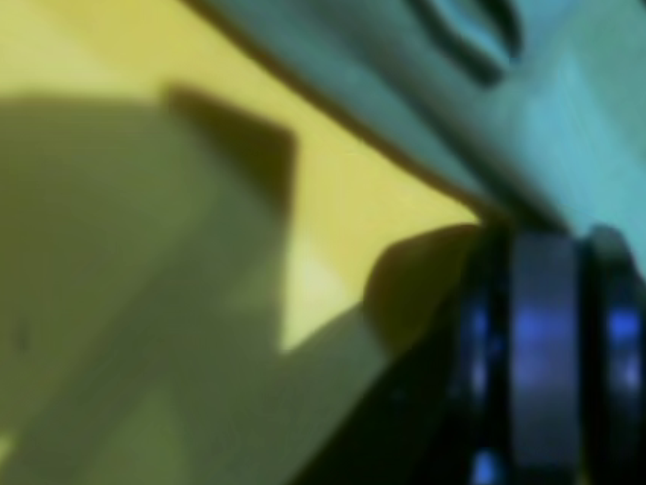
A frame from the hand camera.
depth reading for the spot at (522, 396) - 0.085 metres
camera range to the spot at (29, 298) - 0.109 metres
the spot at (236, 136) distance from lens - 0.109 metres
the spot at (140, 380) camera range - 0.116 metres
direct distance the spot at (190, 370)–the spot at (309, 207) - 0.026 metres
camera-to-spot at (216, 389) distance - 0.119 metres
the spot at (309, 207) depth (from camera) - 0.114 metres
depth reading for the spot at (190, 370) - 0.117 metres
